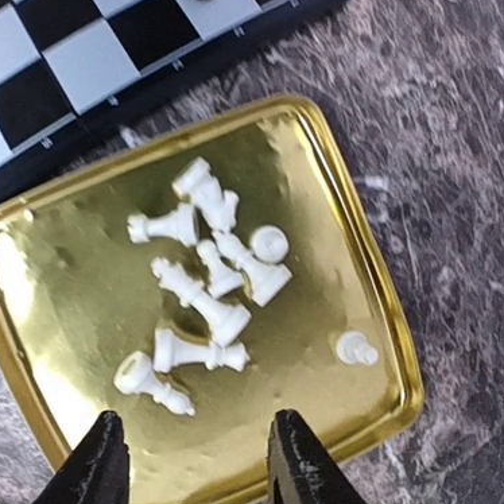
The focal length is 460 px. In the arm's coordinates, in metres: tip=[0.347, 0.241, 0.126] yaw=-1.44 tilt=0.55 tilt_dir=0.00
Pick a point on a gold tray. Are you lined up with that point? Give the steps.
Gold tray: pixel (49, 305)
Going straight down, the gripper lands at: (181, 343)
Error right in the image ≈ -0.060 m
Error up in the image ≈ 0.014 m
Image right, in the arm's axes = (cos(yaw), sin(yaw)) = (cos(-1.44), sin(-1.44)) = (0.130, -0.991)
Image up, in the arm's axes = (-sin(yaw), cos(yaw)) = (0.991, 0.130)
Move = error right × image right + error up × image up = -0.060 × (0.130, -0.991) + 0.014 × (0.991, 0.130) = (0.006, 0.061) m
New position = tip + move = (0.347, 0.241) + (0.006, 0.061) = (0.353, 0.302) m
Distance to move = √(0.006² + 0.061²) = 0.061 m
Lined up (within 0.02 m)? 0.061 ≥ 0.02, so no
